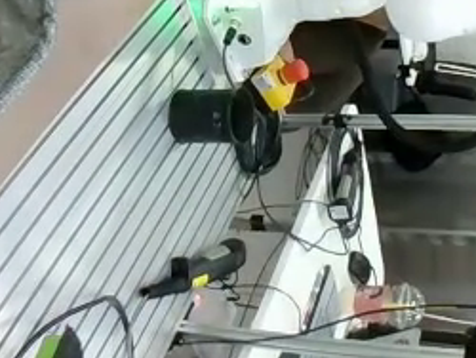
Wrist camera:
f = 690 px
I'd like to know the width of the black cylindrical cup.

It measures about 7.3cm.

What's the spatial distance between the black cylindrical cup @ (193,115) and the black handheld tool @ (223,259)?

Roughly 24.5cm.

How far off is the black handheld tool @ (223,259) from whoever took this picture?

Its depth is about 107.9cm.

